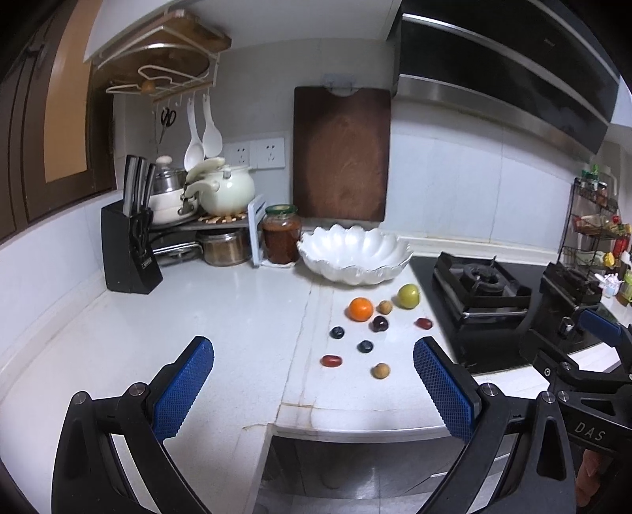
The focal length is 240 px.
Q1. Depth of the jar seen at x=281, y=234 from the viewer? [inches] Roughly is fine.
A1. 24 inches, roughly.

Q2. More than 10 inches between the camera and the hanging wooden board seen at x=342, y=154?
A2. Yes

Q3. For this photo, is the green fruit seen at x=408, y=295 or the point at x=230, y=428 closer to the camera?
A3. That's the point at x=230, y=428.

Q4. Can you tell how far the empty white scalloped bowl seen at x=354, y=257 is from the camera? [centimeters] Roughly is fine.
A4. Depth: 67 centimeters.

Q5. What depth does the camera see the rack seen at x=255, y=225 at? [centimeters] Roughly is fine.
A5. Depth: 57 centimeters.

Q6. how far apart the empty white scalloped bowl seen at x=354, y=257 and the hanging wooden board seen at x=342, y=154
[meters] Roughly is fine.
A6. 0.29 meters

